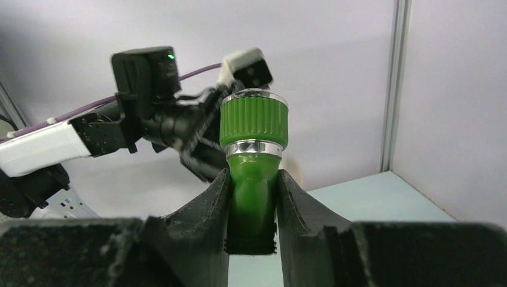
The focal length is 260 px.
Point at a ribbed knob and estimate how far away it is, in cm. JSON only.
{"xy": [254, 116], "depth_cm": 12.6}
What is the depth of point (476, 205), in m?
0.61
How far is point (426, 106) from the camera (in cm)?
69.8
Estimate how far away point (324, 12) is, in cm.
67.0
